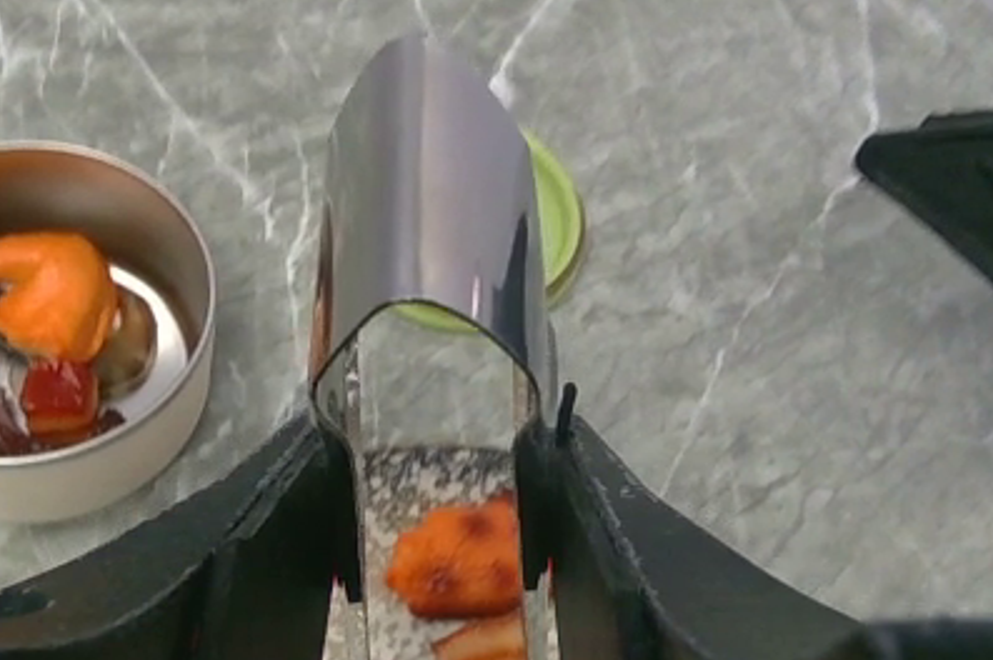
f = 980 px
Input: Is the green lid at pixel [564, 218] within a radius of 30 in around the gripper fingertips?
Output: Yes
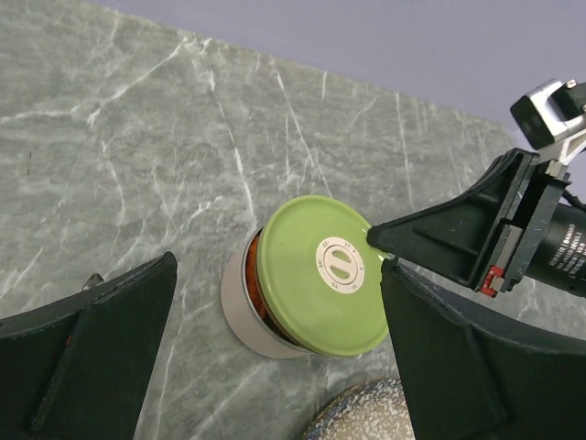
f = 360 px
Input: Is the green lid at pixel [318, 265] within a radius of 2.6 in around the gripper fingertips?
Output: No
